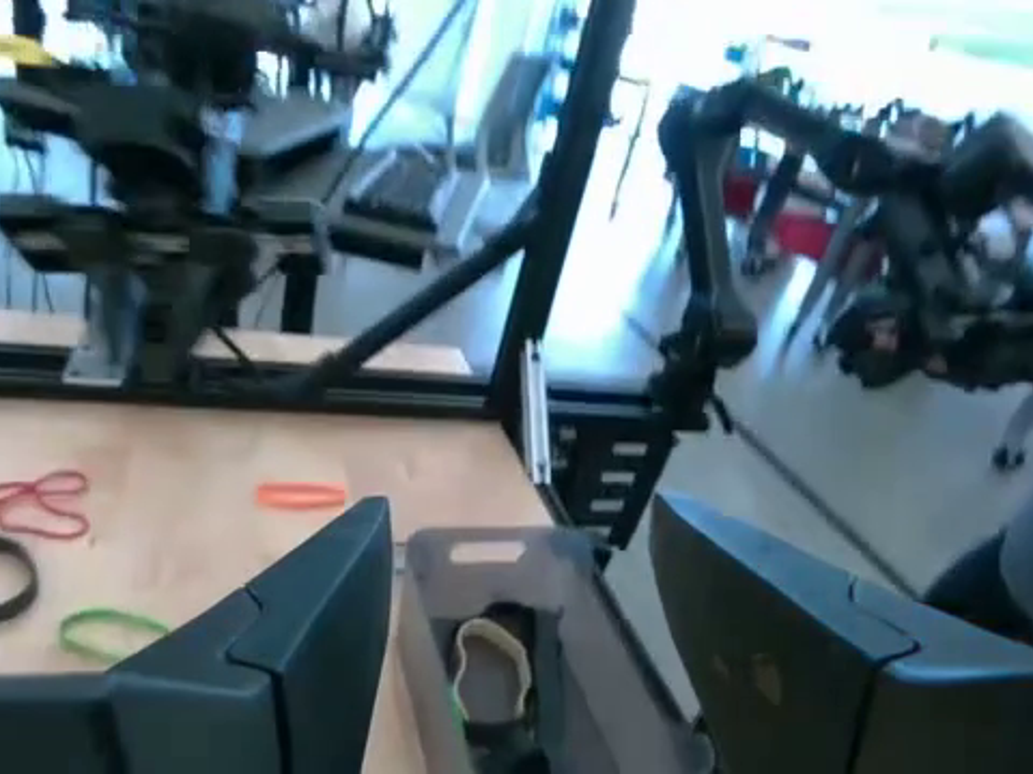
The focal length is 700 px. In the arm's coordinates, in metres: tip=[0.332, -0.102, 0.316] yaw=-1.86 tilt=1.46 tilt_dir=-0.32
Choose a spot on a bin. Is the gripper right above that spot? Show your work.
Bin: at (502, 594)
Going straight down, the gripper lands: below the picture
Gap right in the picture ≈ 0.090 m
Gap up in the picture ≈ 0.307 m
Picture right, in the arm's axes = (cos(yaw), sin(yaw)) = (cos(-1.86), sin(-1.86)) = (-0.285, -0.958)
Picture up, in the arm's axes = (-sin(yaw), cos(yaw)) = (0.958, -0.285)
Move = gap right × picture right + gap up × picture up = 0.090 × (-0.285, -0.958) + 0.307 × (0.958, -0.285) = (0.268, -0.174) m
Target = tip + move = (0.332, -0.102) + (0.268, -0.174) = (0.600, -0.276) m
Length of the move = √(0.268² + (-0.174)²) = 0.320 m
Lined up (within 0.02 m)? 0.320 ≥ 0.02, so no
